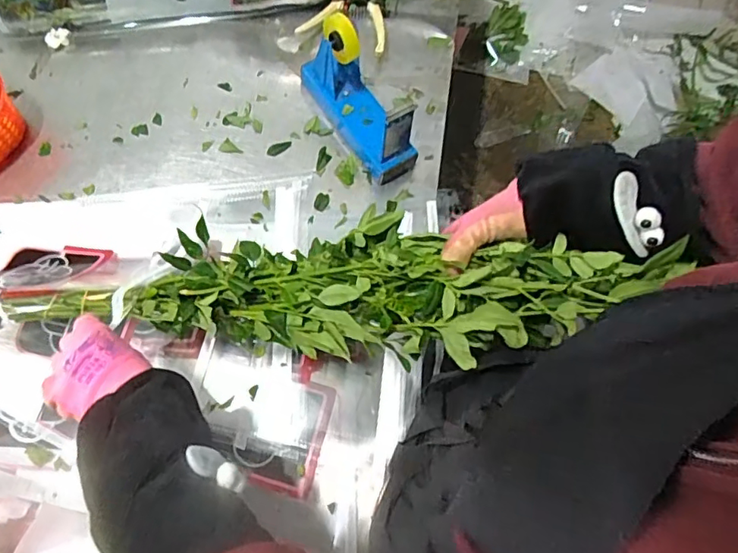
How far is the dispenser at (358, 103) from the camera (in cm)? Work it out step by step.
Endpoints: (321, 22), (417, 159)
Actual span ≈ 21.6 cm
Apparent span = sqrt((417 - 321)^2 + (159 - 22)^2) = 167 px
Focal length ≈ 540 px
Distance = focal length * actual span / apparent span = 540 * 21.6 / 167 = 69.8 cm
